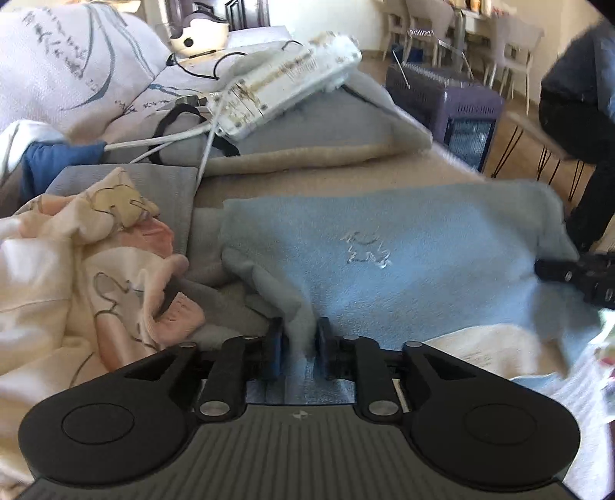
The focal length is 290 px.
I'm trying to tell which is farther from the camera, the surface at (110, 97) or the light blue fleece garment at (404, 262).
the surface at (110, 97)
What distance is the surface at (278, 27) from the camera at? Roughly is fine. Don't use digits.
forty-eight inches
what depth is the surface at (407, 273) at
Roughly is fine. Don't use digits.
six inches
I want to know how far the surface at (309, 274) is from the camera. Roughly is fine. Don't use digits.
six inches
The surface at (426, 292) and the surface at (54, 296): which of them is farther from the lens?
the surface at (426, 292)
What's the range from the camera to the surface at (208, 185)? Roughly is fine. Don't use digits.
eleven inches
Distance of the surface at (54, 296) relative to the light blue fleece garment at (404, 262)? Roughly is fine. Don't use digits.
eight inches
